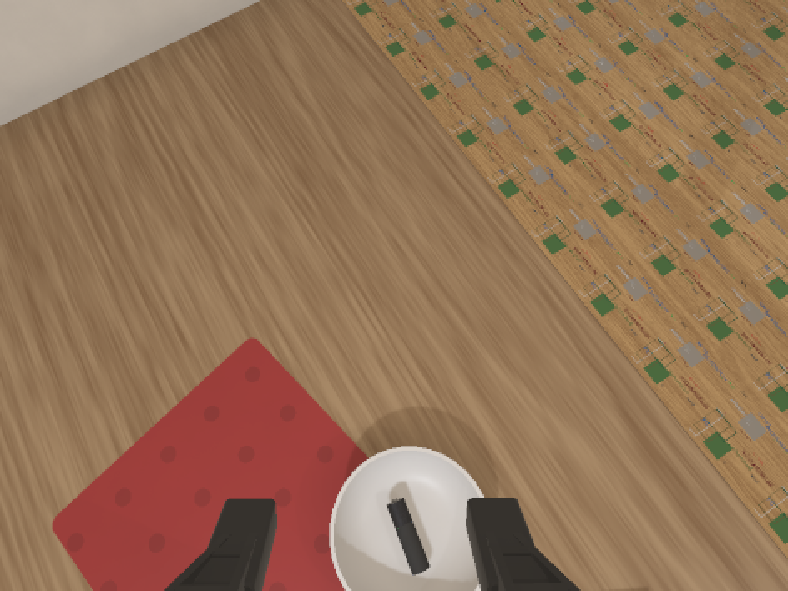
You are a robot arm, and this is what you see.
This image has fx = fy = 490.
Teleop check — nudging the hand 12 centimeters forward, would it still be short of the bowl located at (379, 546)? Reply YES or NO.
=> YES
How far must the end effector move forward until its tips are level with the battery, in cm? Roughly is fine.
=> 21 centimeters
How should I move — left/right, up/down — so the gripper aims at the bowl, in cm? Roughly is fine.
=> Right: 0 centimeters, then down: 23 centimeters
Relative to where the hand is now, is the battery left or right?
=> Right
